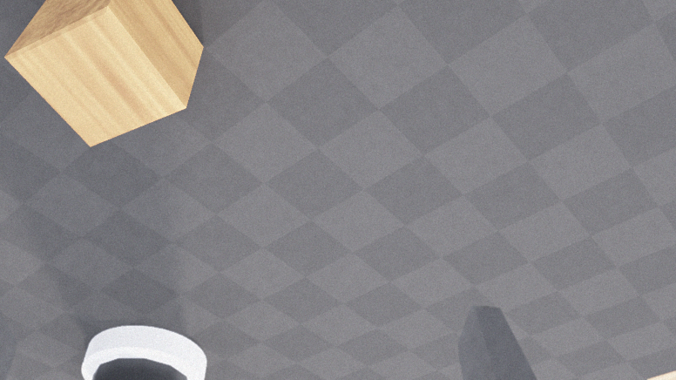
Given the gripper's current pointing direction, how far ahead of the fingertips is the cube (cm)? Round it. 12 centimetres
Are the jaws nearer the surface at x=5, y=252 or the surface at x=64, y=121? The surface at x=64, y=121
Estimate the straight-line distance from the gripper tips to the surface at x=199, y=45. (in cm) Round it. 17 centimetres
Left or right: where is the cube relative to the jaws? Left
